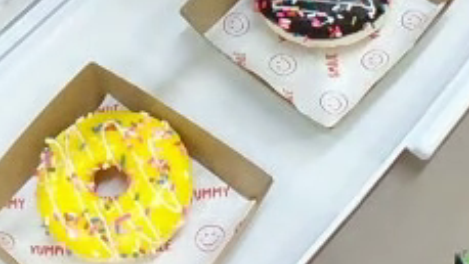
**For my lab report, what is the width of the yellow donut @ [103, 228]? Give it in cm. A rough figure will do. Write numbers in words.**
Nine centimetres.

